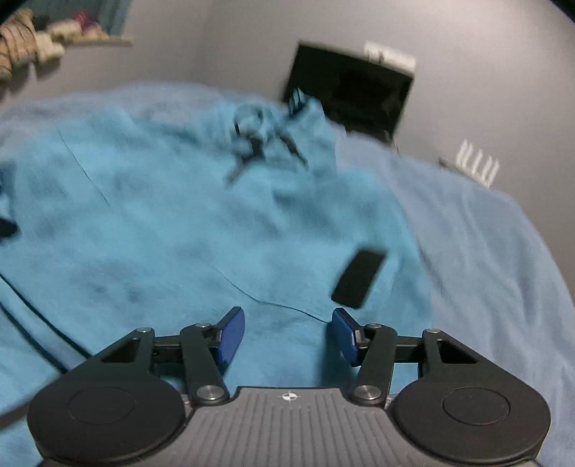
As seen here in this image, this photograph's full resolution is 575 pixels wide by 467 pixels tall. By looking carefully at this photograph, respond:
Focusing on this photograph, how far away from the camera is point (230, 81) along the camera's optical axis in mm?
1990

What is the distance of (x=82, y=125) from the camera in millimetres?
285

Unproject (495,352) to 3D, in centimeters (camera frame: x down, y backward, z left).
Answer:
(11.1, -21.4, -22.0)

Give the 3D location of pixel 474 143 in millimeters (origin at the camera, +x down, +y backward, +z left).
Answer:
(-741, -1447, -1264)

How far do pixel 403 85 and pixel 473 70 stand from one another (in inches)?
22.65

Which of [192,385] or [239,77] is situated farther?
[239,77]

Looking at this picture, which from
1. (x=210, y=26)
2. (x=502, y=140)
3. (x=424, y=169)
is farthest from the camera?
(x=210, y=26)

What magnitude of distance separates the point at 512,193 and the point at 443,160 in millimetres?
607

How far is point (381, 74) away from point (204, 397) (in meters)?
1.947

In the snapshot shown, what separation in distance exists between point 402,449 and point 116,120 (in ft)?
1.566

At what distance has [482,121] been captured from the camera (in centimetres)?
135.5

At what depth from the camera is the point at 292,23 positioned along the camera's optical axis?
5.211 ft

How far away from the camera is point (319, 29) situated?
1.542 meters

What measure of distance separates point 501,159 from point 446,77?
2.260 feet

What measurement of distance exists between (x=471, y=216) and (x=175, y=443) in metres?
0.608

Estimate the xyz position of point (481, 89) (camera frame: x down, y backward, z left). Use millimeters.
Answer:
(-1105, -1261, -1300)

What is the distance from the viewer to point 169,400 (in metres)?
0.050

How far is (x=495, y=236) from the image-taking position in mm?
421

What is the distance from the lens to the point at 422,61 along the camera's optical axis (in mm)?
1368

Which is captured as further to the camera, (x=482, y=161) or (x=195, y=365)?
(x=482, y=161)

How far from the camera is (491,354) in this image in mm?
211

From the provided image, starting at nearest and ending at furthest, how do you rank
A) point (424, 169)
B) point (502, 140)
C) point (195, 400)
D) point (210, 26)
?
point (195, 400) → point (424, 169) → point (502, 140) → point (210, 26)
